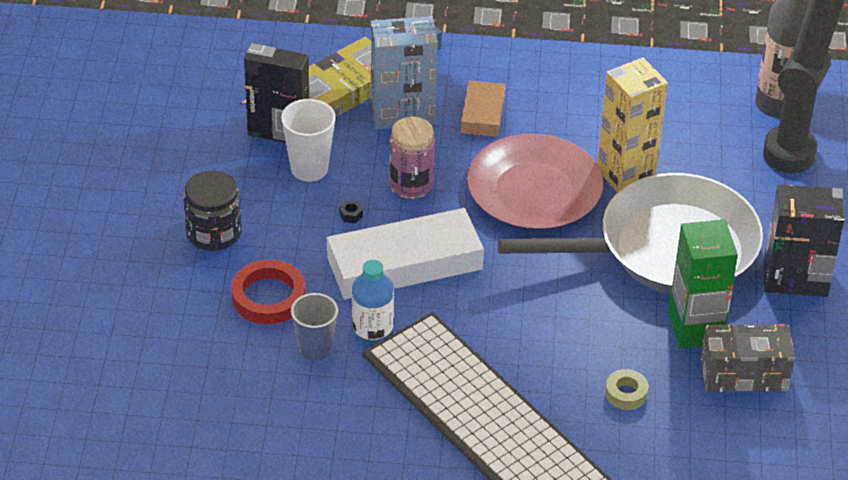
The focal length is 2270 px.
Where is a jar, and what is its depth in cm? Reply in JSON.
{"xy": [212, 210], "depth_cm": 335.8}
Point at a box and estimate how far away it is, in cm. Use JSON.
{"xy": [747, 357], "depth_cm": 319.6}
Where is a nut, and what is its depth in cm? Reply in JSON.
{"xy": [351, 207], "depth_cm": 348.2}
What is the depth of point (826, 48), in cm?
340.3
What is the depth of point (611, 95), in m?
3.430
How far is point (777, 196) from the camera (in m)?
3.301
